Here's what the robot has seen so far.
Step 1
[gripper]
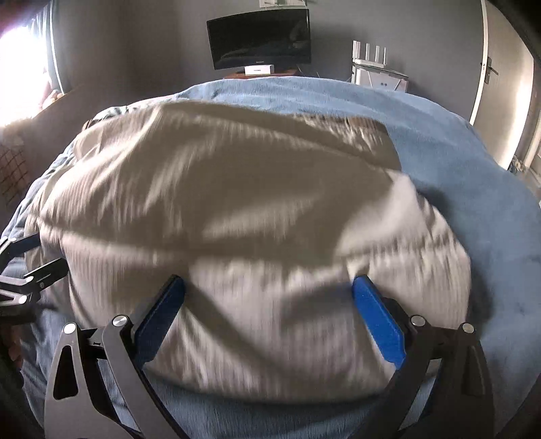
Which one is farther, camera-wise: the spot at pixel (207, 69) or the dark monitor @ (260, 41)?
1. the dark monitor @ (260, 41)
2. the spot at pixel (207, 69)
2

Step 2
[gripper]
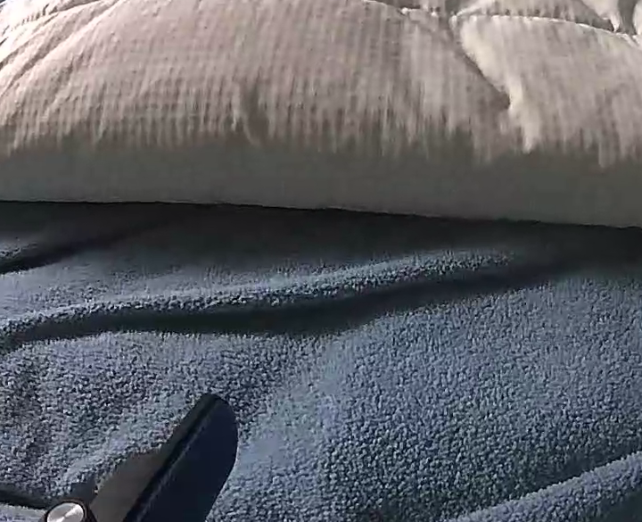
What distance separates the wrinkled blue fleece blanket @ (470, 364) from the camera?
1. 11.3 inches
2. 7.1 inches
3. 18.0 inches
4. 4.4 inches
2

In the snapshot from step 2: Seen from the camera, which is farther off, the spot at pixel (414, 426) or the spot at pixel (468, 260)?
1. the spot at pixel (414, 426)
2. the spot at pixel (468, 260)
2

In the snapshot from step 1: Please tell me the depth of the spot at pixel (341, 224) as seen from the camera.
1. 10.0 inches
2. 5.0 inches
2

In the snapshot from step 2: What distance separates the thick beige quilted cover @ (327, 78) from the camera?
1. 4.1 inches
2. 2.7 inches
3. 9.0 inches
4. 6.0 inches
3

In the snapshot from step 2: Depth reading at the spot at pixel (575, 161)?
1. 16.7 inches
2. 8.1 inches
2

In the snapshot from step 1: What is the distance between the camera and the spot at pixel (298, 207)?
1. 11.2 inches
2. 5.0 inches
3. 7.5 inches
2

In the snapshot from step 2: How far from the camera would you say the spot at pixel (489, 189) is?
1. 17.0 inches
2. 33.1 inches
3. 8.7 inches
3

